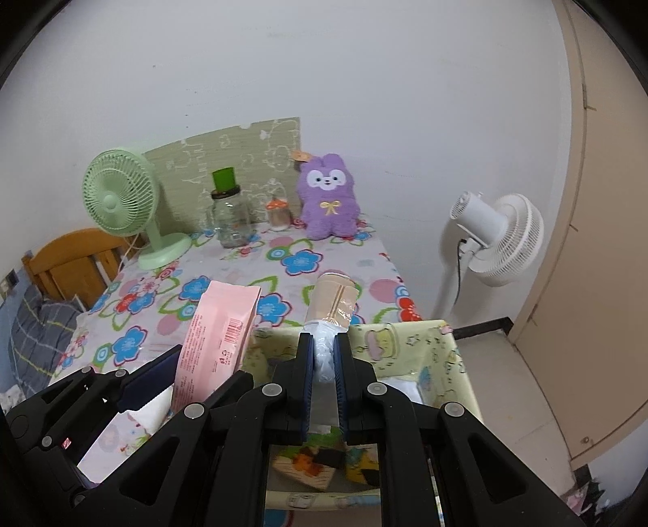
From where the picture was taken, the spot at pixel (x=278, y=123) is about 53 cm away.
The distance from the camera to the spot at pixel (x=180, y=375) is 12 cm.
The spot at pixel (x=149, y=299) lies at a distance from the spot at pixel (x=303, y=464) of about 44 cm.
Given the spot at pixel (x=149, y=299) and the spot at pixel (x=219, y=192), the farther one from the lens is the spot at pixel (x=219, y=192).
